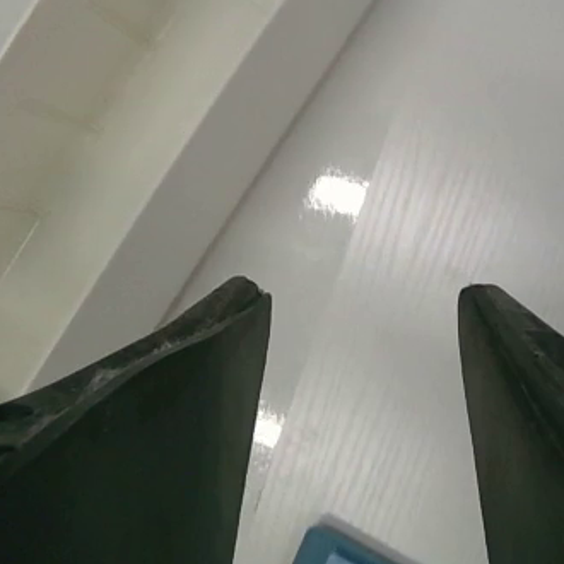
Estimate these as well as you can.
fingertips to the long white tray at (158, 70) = 10 inches
